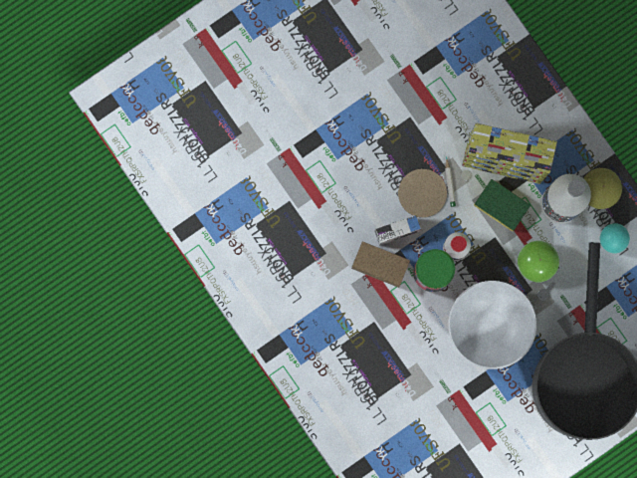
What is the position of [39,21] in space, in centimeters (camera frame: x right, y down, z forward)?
(-60.4, -47.1, 555.8)

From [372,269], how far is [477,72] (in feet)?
1.437

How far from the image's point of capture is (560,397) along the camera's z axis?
15.992 feet

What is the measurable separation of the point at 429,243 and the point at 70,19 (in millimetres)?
1108

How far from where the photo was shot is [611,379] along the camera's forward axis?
4878mm

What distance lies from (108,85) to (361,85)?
0.485 meters

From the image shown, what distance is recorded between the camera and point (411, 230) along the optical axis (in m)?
4.835

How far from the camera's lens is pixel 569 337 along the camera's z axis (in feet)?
15.659

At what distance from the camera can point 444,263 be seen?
4.788 metres

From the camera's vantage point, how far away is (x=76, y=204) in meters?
5.525

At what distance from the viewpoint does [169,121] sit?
4.919 m

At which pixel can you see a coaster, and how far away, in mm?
[422,193], 4906 mm

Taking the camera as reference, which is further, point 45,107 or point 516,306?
point 45,107

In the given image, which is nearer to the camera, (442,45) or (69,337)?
(442,45)

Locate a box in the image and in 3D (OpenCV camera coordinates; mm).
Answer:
[509,153], at (348, -156, 4696)

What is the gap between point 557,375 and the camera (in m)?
4.878

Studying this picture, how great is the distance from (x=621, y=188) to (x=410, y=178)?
401 millimetres

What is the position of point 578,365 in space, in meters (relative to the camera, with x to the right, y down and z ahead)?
(0.494, 0.241, 4.880)
